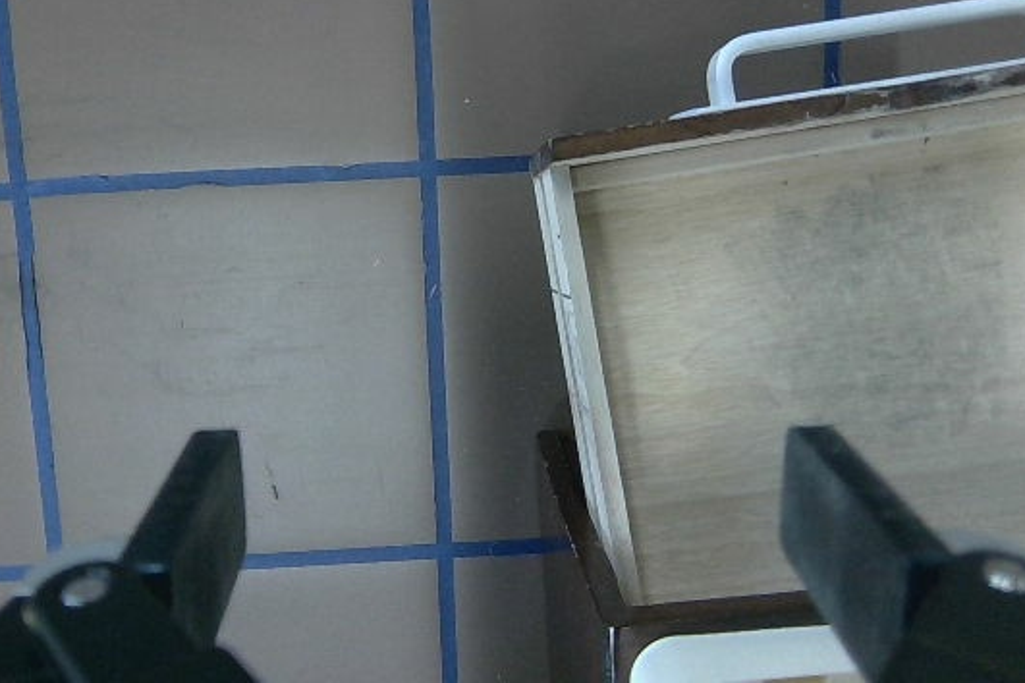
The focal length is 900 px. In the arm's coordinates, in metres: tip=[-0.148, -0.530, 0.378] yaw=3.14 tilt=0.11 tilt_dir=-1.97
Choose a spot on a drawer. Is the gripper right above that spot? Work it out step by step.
Drawer: at (800, 338)
Where the gripper would land: (456, 215)
Gap right in the picture ≈ 0.159 m
Gap up in the picture ≈ -0.051 m
Picture right, in the arm's axes = (cos(yaw), sin(yaw)) = (cos(3.14), sin(3.14)) = (-1.000, 0.002)
Picture up, in the arm's axes = (-sin(yaw), cos(yaw)) = (-0.002, -1.000)
Move = gap right × picture right + gap up × picture up = 0.159 × (-1.000, 0.002) + (-0.051) × (-0.002, -1.000) = (-0.159, 0.051) m
New position = tip + move = (-0.148, -0.530) + (-0.159, 0.051) = (-0.307, -0.479) m
Distance to move = √((-0.159)² + 0.051²) = 0.167 m
Lined up (within 0.02 m)? 0.167 ≥ 0.02, so no
